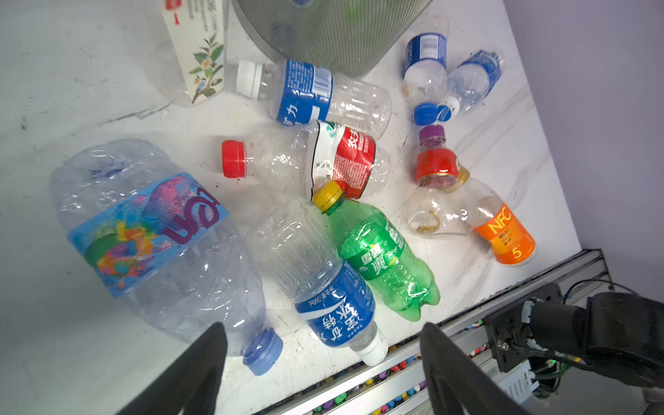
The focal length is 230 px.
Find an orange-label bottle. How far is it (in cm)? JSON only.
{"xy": [503, 231], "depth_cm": 31.3}
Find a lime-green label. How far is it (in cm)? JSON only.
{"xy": [379, 255], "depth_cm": 21.9}
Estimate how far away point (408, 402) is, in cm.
27.2
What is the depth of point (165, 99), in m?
0.226
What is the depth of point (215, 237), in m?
0.186
